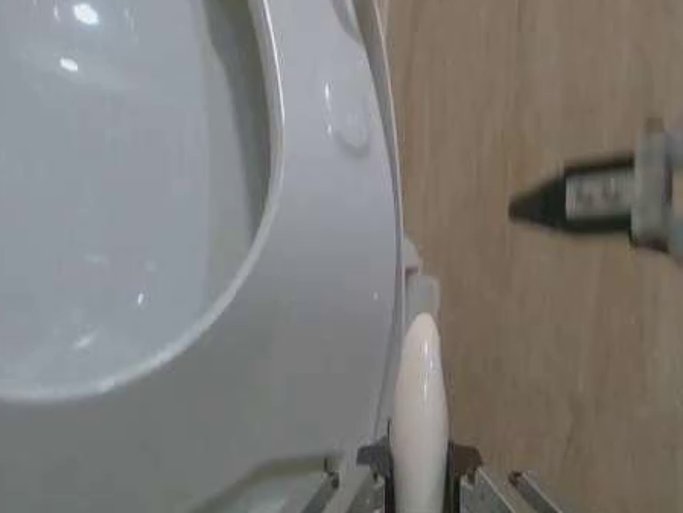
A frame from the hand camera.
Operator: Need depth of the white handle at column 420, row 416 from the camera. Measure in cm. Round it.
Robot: 18 centimetres.
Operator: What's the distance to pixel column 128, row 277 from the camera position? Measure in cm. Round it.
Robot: The depth is 28 centimetres.
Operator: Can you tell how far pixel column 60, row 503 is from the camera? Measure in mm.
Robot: Depth: 211 millimetres.
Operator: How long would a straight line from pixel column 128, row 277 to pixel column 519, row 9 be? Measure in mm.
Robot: The distance is about 527 millimetres.
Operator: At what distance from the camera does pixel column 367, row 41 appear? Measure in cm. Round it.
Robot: Somewhere near 34 centimetres.
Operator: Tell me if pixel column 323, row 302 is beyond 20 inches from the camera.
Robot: No
